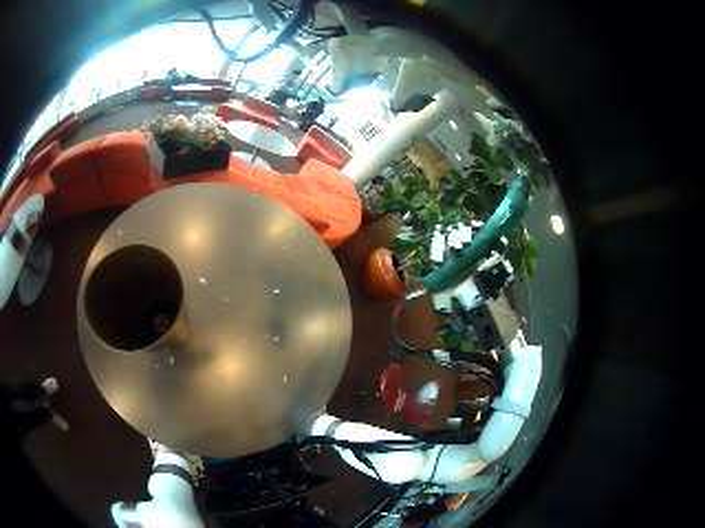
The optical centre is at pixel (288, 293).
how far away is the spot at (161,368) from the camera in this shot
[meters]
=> ~0.300m
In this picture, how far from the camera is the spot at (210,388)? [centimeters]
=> ~33.9cm
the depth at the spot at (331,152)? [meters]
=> ~2.496m
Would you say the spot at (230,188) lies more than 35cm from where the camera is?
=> Yes
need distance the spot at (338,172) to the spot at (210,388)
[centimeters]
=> ~295.7cm
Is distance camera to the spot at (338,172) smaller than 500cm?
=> Yes
